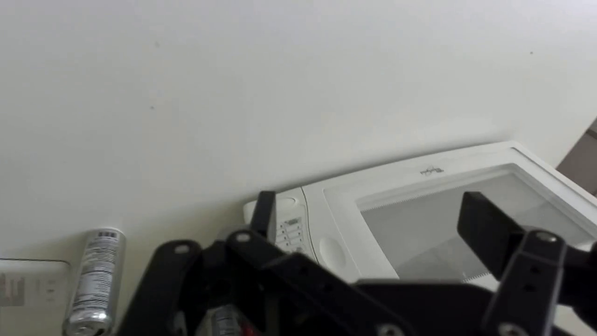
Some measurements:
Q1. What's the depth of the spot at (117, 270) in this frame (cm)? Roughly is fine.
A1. 49 centimetres

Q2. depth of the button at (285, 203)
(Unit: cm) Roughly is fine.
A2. 54 centimetres

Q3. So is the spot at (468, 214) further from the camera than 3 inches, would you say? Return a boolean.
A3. True

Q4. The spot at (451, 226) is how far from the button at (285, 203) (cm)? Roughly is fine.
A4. 25 centimetres

